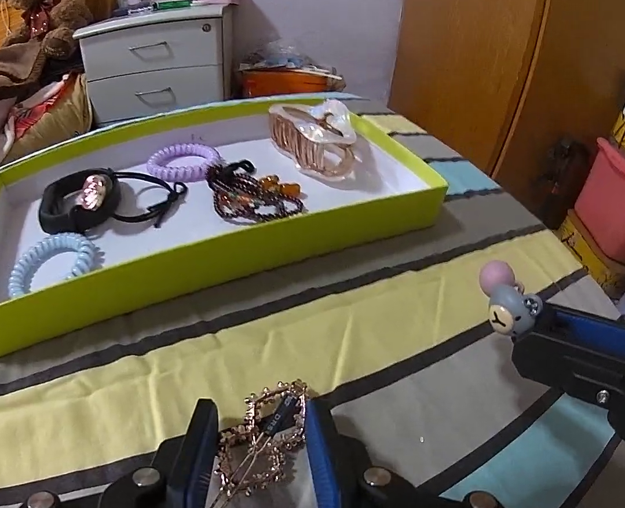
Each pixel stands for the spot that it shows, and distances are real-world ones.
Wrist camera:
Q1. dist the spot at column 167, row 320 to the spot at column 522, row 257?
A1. 230 mm

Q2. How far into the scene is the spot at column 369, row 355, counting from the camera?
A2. 150 mm

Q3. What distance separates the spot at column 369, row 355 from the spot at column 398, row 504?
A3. 89 mm

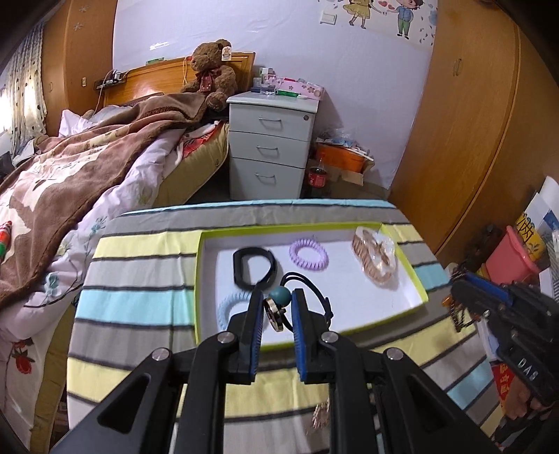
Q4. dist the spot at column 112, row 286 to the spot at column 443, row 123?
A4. 1219 mm

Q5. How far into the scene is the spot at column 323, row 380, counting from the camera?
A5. 65 mm

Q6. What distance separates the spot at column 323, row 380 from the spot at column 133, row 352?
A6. 212 mm

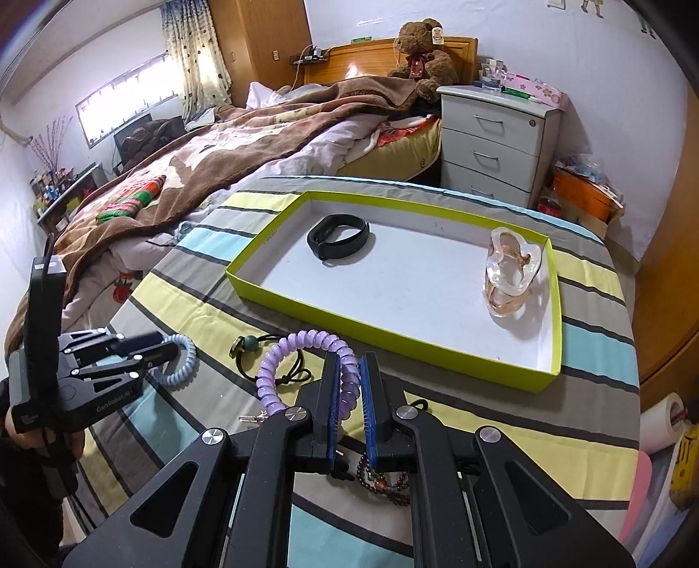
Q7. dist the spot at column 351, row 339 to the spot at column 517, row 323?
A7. 137 mm

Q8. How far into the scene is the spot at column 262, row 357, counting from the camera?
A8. 203 mm

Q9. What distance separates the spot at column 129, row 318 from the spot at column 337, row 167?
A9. 644 mm

